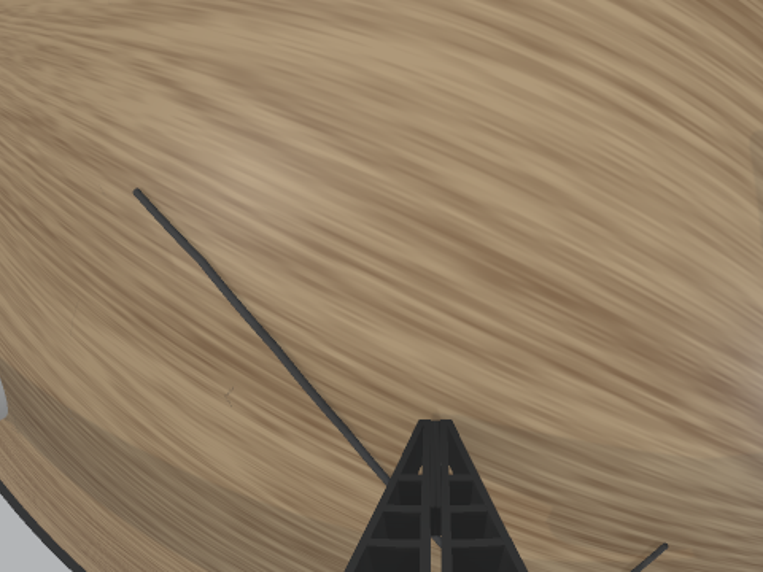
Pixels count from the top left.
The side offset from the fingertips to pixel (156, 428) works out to 137 mm left.
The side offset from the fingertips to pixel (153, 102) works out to 107 mm left.
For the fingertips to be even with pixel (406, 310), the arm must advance 13 mm.
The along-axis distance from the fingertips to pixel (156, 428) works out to 19 mm.
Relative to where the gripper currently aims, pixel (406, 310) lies 9 mm left and 42 mm up.
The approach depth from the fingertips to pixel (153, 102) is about 44 mm.
